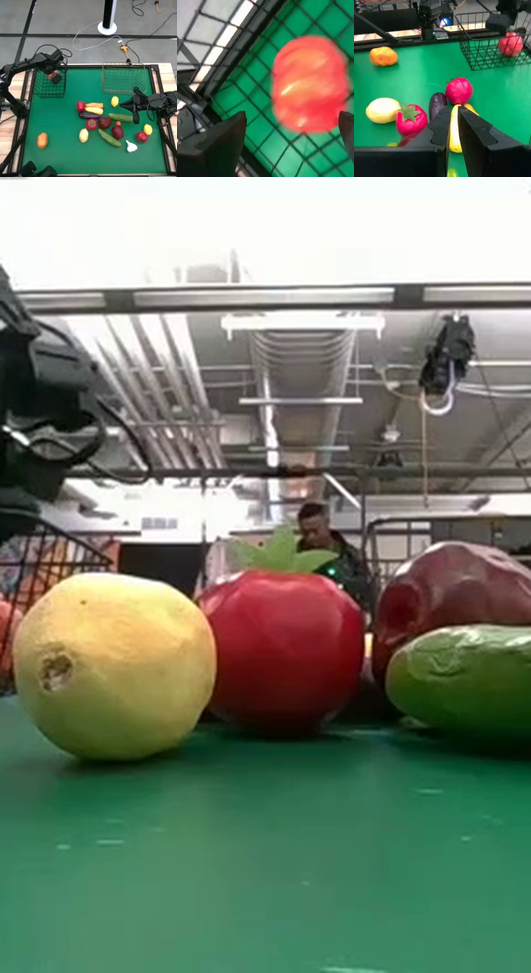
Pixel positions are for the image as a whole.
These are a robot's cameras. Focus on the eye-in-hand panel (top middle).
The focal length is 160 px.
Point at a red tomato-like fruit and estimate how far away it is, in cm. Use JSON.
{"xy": [310, 84], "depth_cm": 12.4}
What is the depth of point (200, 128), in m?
0.242
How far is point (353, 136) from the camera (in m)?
0.088
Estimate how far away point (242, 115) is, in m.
0.097
